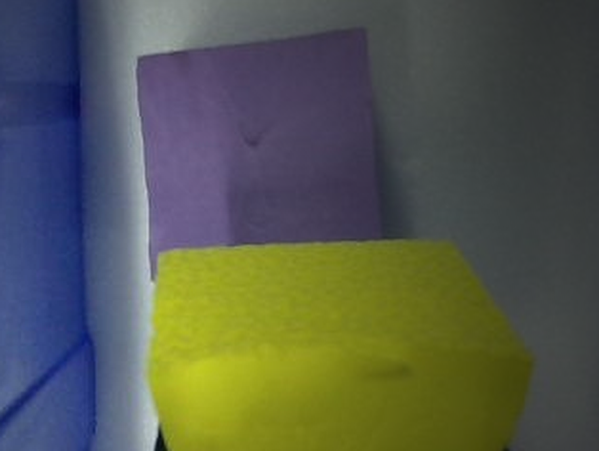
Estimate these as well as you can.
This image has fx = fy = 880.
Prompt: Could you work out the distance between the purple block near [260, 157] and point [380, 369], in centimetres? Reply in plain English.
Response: It's about 10.2 cm.

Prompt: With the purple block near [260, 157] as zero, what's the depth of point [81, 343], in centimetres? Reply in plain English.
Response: It's 6.2 cm farther away.

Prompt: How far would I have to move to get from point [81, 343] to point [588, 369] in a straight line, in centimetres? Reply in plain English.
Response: Just about 16.0 cm.

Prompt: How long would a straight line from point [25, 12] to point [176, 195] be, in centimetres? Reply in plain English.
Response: 6.8 cm or so.

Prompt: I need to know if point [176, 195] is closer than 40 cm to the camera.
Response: yes

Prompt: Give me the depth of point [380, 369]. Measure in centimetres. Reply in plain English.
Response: Close to 12.8 cm.

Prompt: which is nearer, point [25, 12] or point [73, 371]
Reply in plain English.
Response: Pretty sure it's point [25, 12].

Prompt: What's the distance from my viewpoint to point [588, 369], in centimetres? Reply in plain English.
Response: Estimated at 28.5 cm.

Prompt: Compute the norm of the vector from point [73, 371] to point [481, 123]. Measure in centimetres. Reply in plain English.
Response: Straight line: 14.7 cm.

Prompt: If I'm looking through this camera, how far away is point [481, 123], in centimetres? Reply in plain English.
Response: Depth: 27.5 cm.

